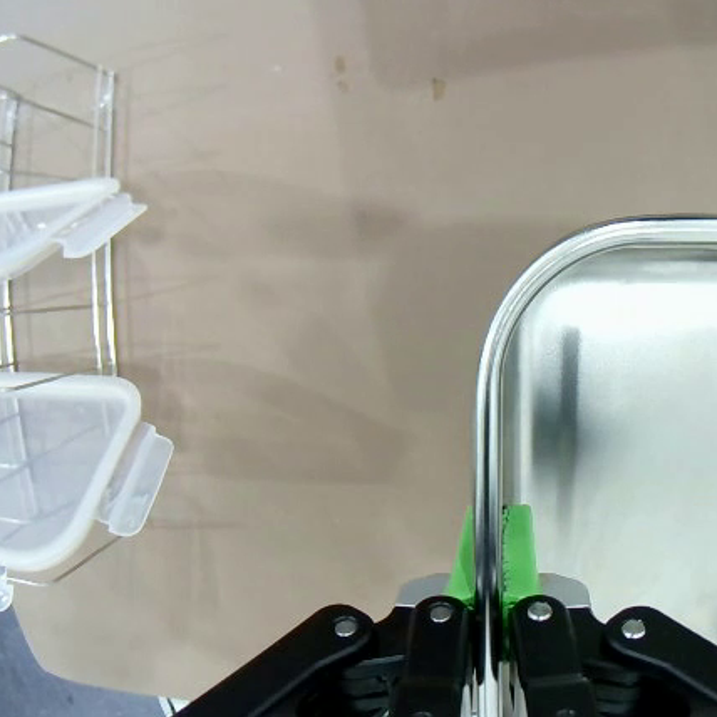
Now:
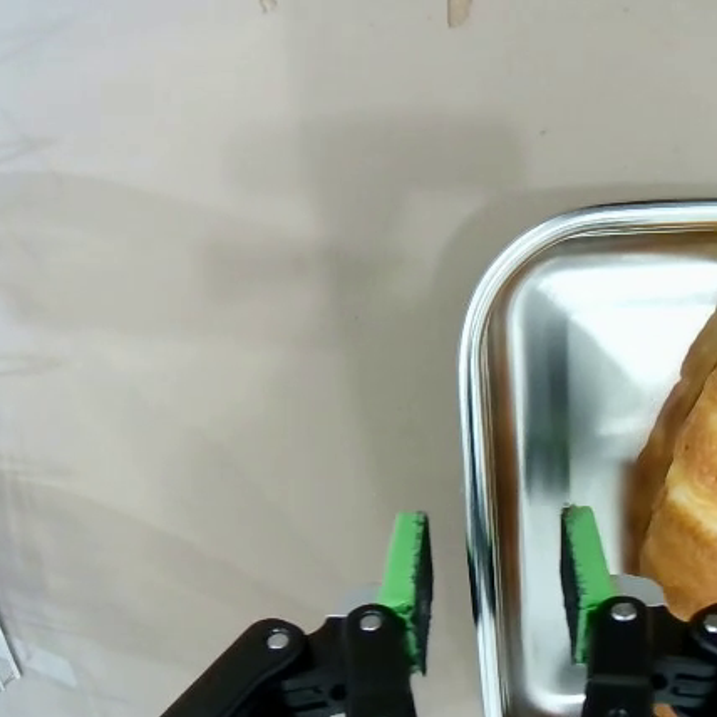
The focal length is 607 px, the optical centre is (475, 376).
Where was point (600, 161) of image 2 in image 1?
[509, 159]
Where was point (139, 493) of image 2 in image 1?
[264, 351]
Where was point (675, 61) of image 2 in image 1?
[544, 107]
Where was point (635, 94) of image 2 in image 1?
[524, 126]
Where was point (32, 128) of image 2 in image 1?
[202, 146]
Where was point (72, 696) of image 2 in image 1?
[180, 533]
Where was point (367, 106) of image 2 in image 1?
[396, 138]
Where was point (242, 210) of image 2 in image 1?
[334, 190]
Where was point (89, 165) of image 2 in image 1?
[243, 167]
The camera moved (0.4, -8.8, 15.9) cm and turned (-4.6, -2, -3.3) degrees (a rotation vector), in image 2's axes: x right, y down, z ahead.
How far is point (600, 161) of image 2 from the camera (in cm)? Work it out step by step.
Same point in image 1: (509, 159)
Lens distortion: too large to triangulate
Estimated depth ≈ 15.2 cm
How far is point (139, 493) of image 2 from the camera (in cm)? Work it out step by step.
Same point in image 1: (264, 351)
Lens distortion: too large to triangulate
Estimated depth ≈ 18.0 cm
